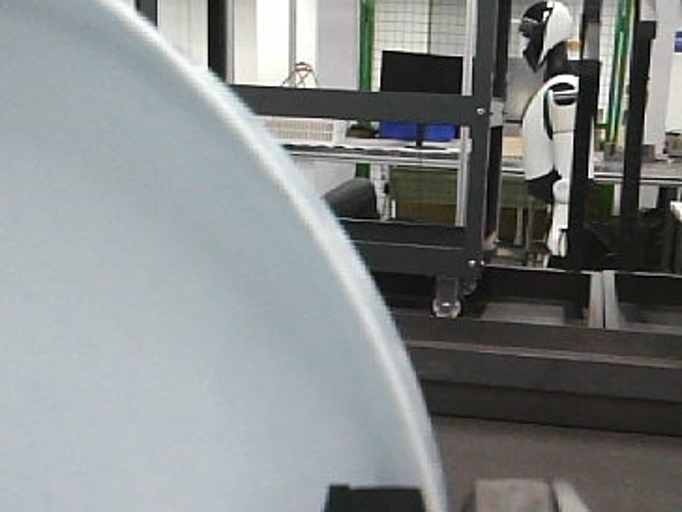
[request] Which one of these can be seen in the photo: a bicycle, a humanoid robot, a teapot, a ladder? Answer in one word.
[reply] Robot
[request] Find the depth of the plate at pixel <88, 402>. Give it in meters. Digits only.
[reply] 0.148
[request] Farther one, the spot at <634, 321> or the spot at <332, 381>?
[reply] spot at <634, 321>
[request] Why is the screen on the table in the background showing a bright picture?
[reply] The screen isn't showing a bright picture; it is black.
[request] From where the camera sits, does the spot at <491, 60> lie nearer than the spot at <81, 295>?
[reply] no
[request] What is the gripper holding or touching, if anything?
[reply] It seems to be holding a large, round, pale blue object that looks like a plate.
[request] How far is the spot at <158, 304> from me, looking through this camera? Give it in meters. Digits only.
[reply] 0.144
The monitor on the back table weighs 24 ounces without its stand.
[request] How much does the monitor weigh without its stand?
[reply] 24 ounces
